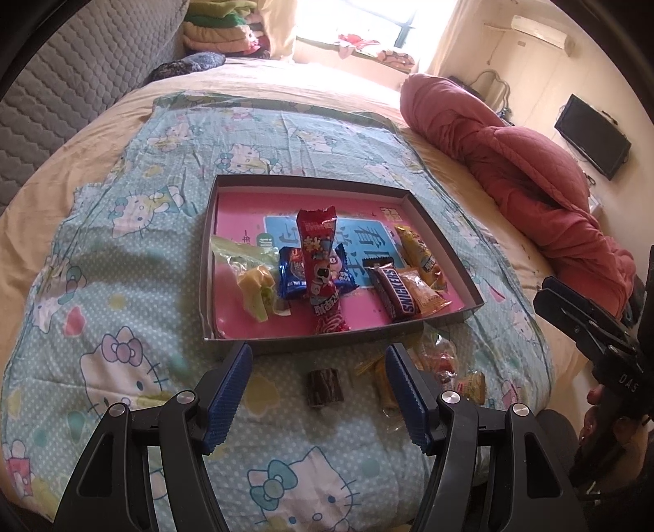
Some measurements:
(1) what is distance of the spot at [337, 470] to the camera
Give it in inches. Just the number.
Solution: 5.8
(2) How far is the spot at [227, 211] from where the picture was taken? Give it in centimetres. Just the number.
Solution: 29.1
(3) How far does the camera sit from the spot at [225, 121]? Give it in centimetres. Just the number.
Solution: 46.0
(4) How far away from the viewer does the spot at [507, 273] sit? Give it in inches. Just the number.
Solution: 16.0
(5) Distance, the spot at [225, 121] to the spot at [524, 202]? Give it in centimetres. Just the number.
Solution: 81.9
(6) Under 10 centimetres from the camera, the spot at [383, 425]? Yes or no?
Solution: No
